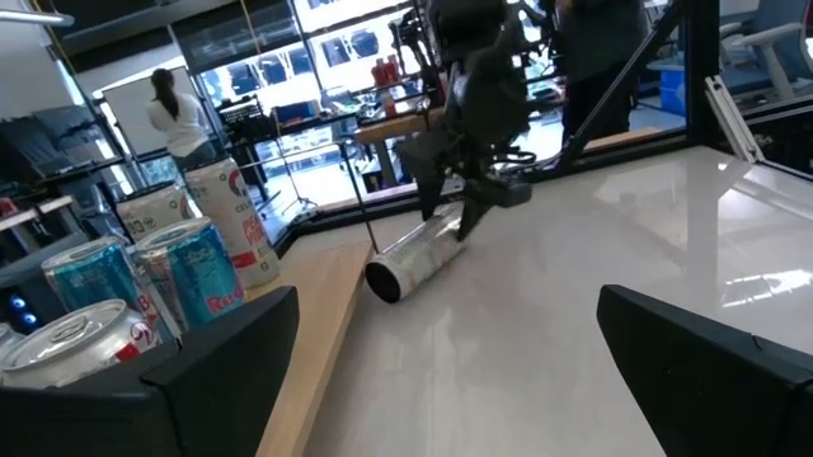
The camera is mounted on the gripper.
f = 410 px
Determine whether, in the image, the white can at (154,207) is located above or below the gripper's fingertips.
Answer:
above
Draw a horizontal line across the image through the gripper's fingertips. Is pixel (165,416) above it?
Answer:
no
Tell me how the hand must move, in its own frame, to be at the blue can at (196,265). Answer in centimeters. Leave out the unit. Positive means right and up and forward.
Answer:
[-16.6, -6.9, 17.3]
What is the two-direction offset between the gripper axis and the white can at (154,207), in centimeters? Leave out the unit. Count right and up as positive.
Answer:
[-24.8, -5.2]
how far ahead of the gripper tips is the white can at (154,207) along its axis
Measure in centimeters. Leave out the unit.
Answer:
26.5
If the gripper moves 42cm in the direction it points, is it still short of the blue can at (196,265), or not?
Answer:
no
